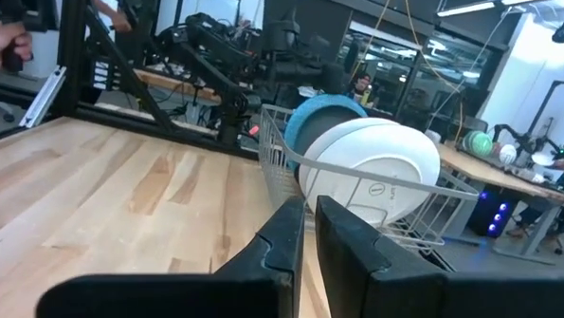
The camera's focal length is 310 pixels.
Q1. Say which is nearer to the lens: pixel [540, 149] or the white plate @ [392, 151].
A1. the white plate @ [392, 151]

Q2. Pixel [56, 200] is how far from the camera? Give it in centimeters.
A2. 39.5 cm

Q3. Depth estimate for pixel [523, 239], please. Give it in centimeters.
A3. 318.7 cm

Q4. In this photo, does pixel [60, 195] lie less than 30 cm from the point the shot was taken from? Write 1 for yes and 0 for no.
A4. 0

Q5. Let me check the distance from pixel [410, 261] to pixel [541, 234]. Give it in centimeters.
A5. 369.2 cm

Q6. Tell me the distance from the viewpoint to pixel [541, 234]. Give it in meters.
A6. 2.797 m

